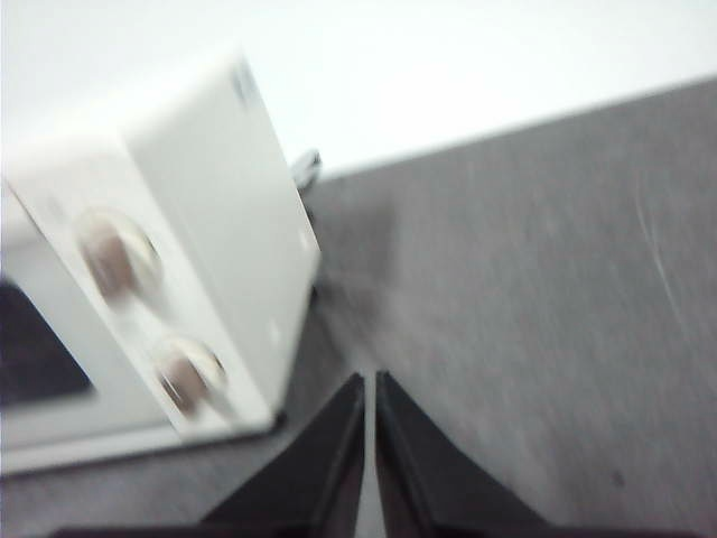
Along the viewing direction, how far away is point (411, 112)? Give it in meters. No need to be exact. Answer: 0.68 meters
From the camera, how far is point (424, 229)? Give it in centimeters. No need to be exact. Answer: 53 centimeters
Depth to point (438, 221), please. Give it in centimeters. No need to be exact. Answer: 53 centimeters
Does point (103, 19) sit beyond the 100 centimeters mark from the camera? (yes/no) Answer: no
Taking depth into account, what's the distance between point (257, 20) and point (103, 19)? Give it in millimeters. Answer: 191 millimeters
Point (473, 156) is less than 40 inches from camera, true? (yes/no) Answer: yes
